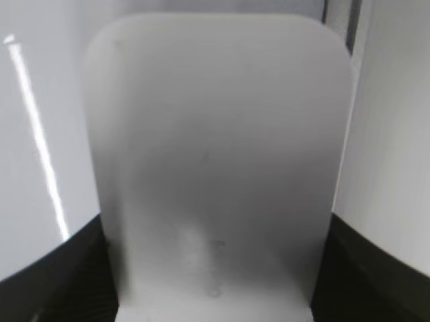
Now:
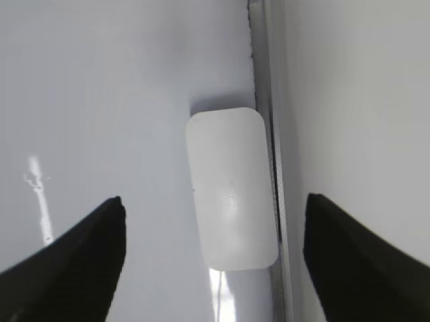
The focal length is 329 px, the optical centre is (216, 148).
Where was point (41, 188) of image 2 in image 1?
out of view
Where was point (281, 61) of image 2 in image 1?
out of view
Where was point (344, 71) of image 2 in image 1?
out of view
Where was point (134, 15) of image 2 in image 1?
out of view
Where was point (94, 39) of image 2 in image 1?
out of view
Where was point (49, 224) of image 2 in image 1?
out of view
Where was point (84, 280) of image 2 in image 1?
on the gripper
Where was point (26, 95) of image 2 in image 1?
out of view
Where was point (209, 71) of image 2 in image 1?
out of view
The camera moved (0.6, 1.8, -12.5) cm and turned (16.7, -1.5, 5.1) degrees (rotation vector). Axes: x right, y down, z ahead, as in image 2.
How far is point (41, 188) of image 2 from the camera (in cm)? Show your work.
In image 1: out of view, so can't triangulate
Depth by eye: about 29.7 cm
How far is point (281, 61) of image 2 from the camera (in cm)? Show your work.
In image 1: out of view, so can't triangulate
Depth by eye: about 26.4 cm
